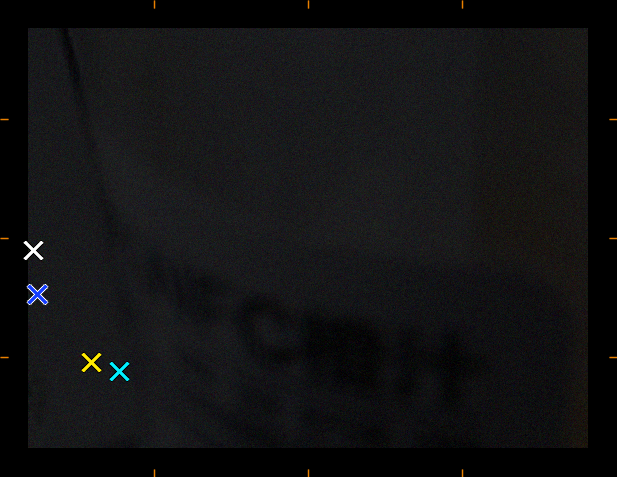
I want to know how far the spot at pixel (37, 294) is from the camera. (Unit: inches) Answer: 15.5
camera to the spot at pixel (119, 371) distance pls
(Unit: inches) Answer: 16.2
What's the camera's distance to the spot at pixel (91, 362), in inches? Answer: 16.0
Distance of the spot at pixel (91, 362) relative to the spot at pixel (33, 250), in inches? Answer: 1.9
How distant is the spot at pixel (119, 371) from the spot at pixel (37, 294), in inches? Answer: 1.7
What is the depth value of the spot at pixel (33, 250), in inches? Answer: 15.2
